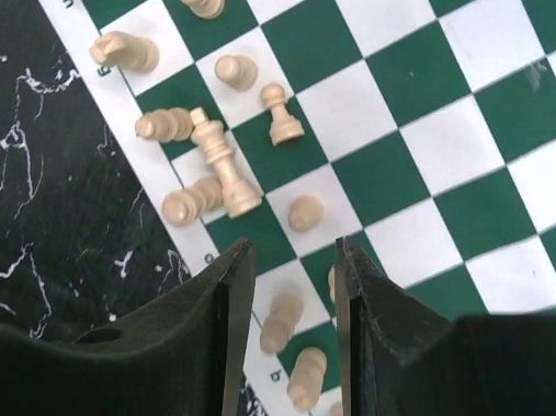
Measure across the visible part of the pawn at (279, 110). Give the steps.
True span ≈ 2.9 cm
Edge pixels: (270, 83), (289, 140)
Span in the image = √((289 - 270)² + (140 - 83)²) = 60 px
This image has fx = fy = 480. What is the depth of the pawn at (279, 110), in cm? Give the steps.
Depth = focal length · true span / span in the image = 480 · 2.9 / 60 = 23.2 cm
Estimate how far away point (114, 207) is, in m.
0.254
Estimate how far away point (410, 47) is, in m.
0.219
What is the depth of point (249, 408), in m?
0.267
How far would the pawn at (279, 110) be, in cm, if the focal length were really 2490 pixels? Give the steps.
Depth = focal length · true span / span in the image = 2490 · 2.9 / 60 = 120.3 cm
